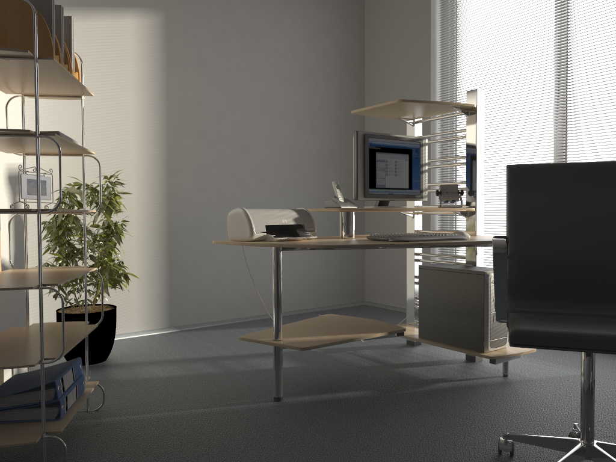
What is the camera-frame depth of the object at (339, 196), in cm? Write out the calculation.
Opposite edges: (324, 206), (357, 206)
Real size across the line of sight ≈ 17.5 cm
Size in pixels = 357 - 324 = 33 px
Focal length ≈ 530 px
Distance from the camera = focal length * real size / size in pixels = 530 * 17.5 / 33 = 281.1 cm
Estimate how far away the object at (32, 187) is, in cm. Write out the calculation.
Opposite edges: (19, 165), (58, 206)
Real size across the line of sight ≈ 21.3 cm
Size in pixels = sqrt((58 - 19)^2 + (206 - 165)^2) = 57 px
Distance from the camera = focal length * real size / size in pixels = 530 * 21.3 / 57 = 198.1 cm
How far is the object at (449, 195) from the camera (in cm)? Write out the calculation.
Opposite edges: (435, 193), (463, 193)
Real size across the line of sight ≈ 16.3 cm
Size in pixels = 463 - 435 = 28 px
Distance from the camera = focal length * real size / size in pixels = 530 * 16.3 / 28 = 308.5 cm
